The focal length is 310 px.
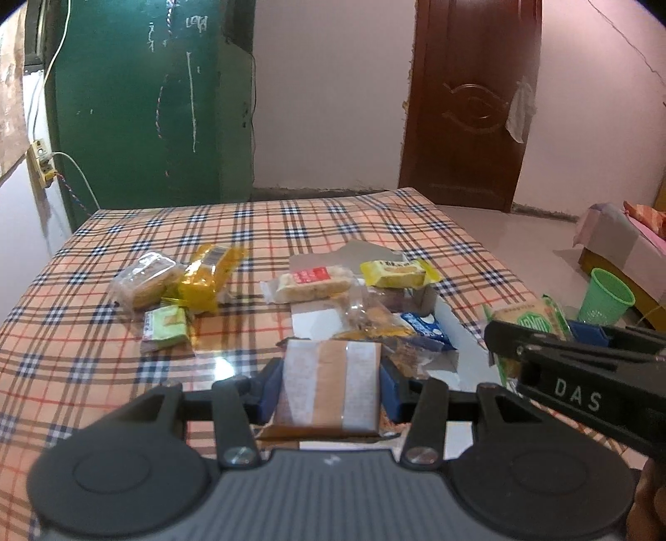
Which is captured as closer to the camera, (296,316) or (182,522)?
(182,522)

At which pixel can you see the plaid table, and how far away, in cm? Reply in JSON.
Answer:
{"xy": [104, 333], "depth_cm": 30.7}

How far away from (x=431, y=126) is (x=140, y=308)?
1738 mm

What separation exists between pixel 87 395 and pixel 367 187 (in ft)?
5.638

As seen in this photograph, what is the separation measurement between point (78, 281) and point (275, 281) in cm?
33.9

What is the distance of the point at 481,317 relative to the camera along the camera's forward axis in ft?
1.246

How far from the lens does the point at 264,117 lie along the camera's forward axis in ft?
4.535

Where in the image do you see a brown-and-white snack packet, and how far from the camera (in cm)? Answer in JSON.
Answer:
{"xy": [331, 385], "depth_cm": 12.5}

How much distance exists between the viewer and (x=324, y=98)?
137.8 centimetres

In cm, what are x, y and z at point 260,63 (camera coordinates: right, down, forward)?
(-35.3, -112.0, 119.4)

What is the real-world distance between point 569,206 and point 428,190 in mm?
1444

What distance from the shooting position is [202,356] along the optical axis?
30.4 cm

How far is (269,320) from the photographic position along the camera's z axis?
1.173 ft

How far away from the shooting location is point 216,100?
665mm

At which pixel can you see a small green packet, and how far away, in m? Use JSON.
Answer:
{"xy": [165, 327], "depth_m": 0.306}

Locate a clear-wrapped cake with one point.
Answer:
(144, 281)

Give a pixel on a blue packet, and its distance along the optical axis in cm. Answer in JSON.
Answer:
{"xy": [425, 327], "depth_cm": 31.8}

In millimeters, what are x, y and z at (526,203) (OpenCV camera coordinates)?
(1454, -656, 1931)

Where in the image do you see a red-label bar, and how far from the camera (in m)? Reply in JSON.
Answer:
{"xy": [310, 285], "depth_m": 0.374}

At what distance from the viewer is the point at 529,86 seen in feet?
4.471

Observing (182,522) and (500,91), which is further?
(500,91)

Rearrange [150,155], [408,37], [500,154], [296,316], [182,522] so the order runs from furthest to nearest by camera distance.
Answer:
[500,154], [408,37], [150,155], [296,316], [182,522]

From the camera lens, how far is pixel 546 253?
1.529m
